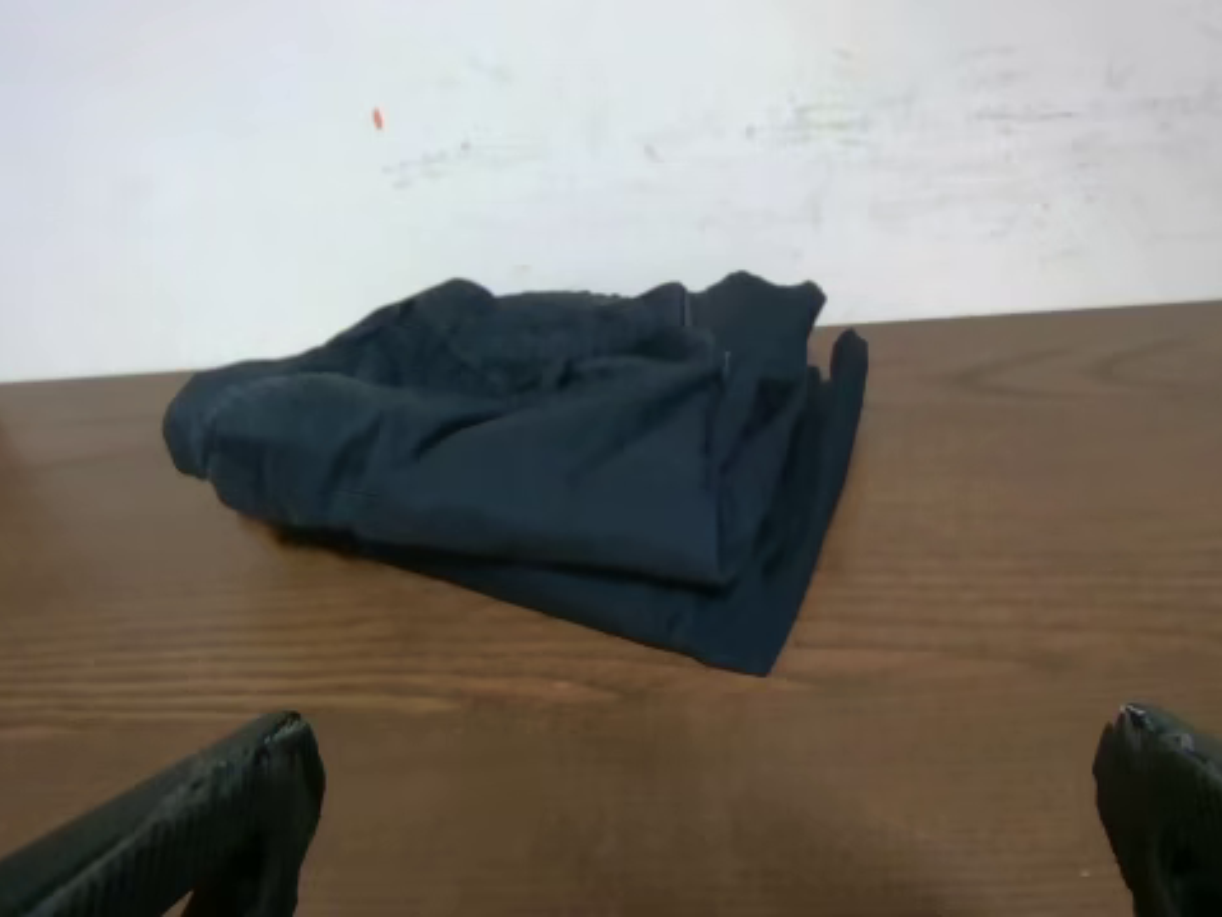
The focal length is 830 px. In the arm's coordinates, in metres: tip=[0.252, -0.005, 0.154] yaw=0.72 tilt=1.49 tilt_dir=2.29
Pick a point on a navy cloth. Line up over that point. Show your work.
Navy cloth: pixel (571, 449)
Where the gripper would land: below the image
Gap right in the image ~ -0.060 m
Gap up in the image ~ 0.229 m
Image right, in the arm's axes = (cos(yaw), sin(yaw)) = (cos(0.72), sin(0.72)) = (0.752, 0.659)
Image up, in the arm's axes = (-sin(yaw), cos(yaw)) = (-0.659, 0.752)
Move = gap right * image right + gap up * image up = -0.060 * (0.752, 0.659) + 0.229 * (-0.659, 0.752) = (-0.196, 0.133) m
Goal = tip + move = (0.252, -0.005) + (-0.196, 0.133) = (0.056, 0.128) m
Length of the move = sqrt((-0.196)**2 + 0.133**2) = 0.237 m
Lined up to begin with (within 0.02 m)? 0.237 >= 0.02, so no
